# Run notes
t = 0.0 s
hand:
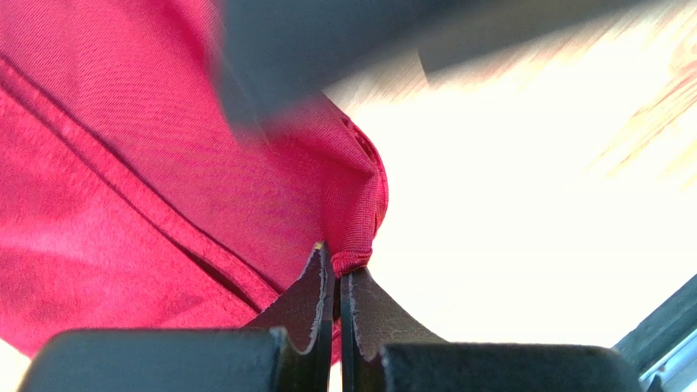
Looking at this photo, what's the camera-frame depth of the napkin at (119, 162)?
15.5 cm

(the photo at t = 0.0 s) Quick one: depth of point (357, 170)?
15.6 cm

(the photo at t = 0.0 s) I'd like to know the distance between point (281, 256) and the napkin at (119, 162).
7.1 cm

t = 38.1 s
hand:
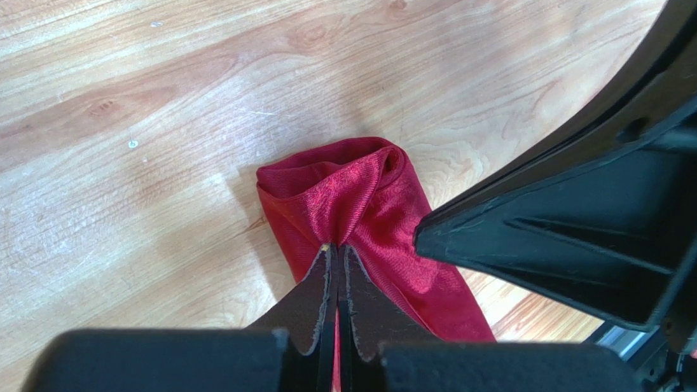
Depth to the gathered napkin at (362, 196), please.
15.6 cm

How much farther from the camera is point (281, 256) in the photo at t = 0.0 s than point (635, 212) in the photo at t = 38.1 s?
3.4 cm

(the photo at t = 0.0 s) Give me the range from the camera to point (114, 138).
15.5 cm

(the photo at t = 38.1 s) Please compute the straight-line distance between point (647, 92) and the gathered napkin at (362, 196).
9.2 cm

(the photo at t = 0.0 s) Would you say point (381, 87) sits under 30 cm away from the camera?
yes

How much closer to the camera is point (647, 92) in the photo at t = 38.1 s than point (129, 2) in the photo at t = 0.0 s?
3.4 cm

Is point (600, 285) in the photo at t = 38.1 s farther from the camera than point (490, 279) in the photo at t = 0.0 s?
no

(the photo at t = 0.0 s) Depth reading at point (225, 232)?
16.1 cm

